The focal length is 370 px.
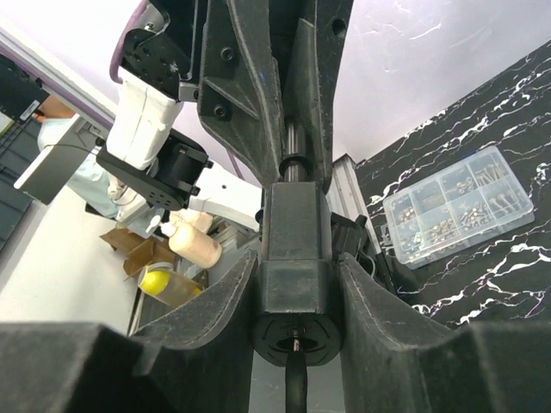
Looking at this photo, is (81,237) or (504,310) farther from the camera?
(81,237)

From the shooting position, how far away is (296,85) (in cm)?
17.7

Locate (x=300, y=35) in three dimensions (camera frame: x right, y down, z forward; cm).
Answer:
(1.2, -8.1, 17.6)

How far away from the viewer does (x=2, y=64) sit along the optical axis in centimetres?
63.5

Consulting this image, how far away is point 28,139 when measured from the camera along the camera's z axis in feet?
8.70

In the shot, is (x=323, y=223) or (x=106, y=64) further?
(x=106, y=64)

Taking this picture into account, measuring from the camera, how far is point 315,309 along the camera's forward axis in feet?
0.35

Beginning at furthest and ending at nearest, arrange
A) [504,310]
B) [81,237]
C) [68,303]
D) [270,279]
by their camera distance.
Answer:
[81,237]
[68,303]
[504,310]
[270,279]

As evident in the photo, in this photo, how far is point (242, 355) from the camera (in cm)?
10.4

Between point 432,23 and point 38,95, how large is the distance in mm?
809

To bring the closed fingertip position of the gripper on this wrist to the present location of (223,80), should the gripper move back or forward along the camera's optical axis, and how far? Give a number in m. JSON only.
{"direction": "forward", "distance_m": 0.041}

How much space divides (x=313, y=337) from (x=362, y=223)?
0.57m

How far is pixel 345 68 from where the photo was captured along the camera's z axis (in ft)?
2.36

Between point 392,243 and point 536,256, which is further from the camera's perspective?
point 392,243

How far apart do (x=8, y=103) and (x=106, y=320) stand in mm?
1943

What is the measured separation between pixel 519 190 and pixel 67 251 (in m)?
2.60

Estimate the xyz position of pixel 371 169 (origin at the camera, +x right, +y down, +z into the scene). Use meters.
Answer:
(0.205, -0.078, 0.781)

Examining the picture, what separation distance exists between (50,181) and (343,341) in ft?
3.34

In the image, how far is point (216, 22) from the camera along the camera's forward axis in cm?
18.0

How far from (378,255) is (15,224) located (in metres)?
2.35

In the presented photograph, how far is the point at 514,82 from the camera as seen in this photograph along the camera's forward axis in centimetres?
65.2

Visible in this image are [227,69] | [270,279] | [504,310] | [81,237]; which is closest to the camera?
[270,279]

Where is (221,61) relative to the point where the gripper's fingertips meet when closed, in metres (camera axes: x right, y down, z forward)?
(-0.036, -0.092, 0.039)

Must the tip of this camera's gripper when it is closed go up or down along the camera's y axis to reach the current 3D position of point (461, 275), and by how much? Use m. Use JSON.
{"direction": "down", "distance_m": 0.081}

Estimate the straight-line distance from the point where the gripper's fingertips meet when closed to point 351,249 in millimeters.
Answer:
411

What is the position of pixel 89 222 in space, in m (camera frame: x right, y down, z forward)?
(-1.300, 0.113, 2.722)

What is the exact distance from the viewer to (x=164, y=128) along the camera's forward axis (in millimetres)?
415
